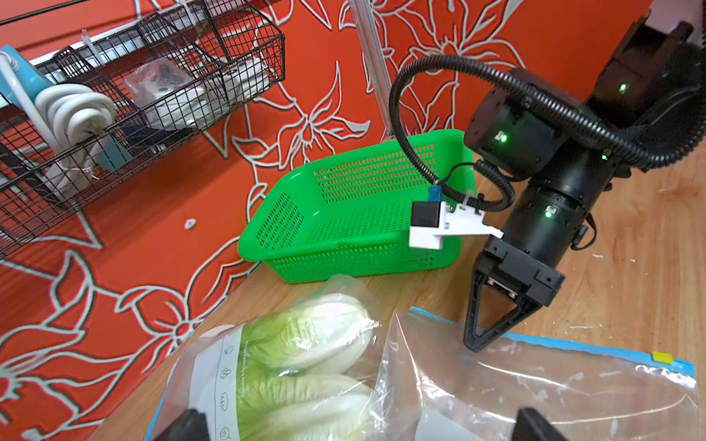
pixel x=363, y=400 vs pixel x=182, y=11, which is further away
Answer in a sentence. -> The more distant is pixel x=182, y=11.
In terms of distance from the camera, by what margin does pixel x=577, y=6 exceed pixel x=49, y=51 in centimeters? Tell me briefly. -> About 14.8 centimeters further away.
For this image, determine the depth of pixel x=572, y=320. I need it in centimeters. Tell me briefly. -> 35.1 centimeters.
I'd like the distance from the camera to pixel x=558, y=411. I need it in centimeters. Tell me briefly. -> 29.3 centimeters or so.
